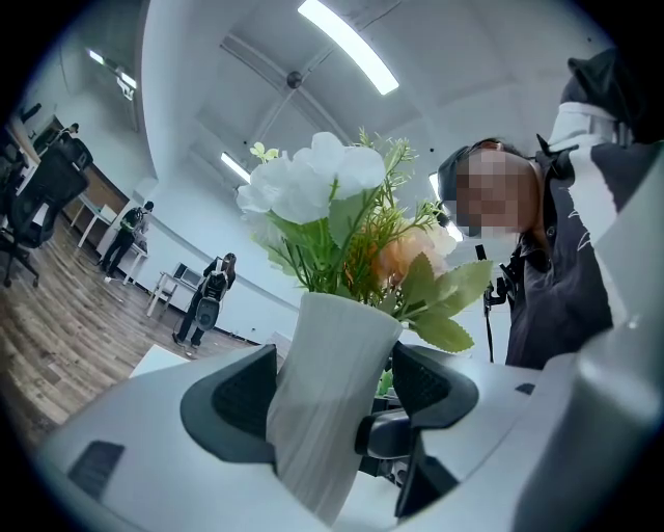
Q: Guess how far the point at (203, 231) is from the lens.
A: 3.01 meters
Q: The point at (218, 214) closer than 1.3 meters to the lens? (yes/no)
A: no
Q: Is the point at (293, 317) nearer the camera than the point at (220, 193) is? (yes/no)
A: no
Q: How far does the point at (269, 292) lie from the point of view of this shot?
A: 4.06 meters
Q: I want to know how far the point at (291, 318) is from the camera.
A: 4.42 meters
